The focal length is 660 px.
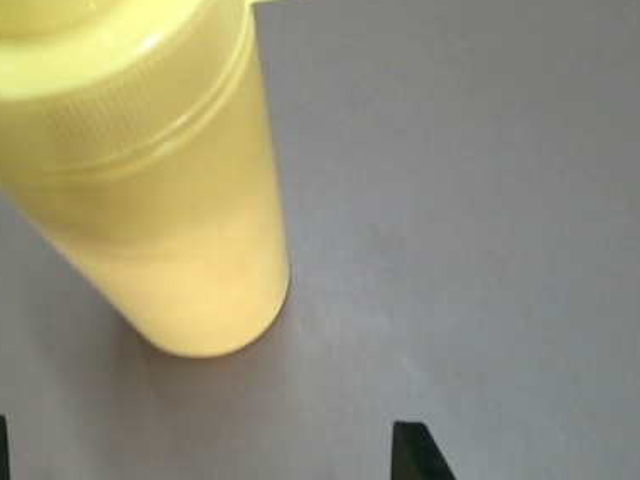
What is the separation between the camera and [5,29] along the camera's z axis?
0.279 feet

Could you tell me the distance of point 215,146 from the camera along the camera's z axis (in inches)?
4.60

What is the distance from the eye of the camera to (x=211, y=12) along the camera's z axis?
9.4cm

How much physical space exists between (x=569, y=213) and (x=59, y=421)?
0.205 meters

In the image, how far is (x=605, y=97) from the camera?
0.909 ft

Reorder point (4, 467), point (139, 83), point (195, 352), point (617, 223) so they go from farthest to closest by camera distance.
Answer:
point (617, 223)
point (195, 352)
point (4, 467)
point (139, 83)

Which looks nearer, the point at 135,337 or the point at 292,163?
the point at 135,337

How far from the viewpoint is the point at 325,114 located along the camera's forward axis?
27.6cm

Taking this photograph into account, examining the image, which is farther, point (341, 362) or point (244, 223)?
point (341, 362)

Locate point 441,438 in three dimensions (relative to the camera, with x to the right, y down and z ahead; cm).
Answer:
(4.0, 6.7, 23.1)

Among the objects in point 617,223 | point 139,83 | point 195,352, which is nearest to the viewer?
point 139,83

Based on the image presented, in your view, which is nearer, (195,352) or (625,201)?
(195,352)

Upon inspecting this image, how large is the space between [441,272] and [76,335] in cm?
14.0

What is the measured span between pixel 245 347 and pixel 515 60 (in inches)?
6.52

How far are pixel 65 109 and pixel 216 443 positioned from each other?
167mm

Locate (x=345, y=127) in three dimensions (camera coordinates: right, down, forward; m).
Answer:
(0.010, -0.047, 0.274)

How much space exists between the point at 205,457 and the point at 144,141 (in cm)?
15.7

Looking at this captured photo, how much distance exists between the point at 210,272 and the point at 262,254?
0.90 inches

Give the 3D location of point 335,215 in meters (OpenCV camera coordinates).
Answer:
(0.005, -0.010, 0.260)

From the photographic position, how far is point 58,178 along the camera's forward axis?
0.104m

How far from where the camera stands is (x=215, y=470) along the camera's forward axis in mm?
227

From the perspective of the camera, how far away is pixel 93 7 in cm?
8.5

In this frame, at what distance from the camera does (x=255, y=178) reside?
14.5 centimetres
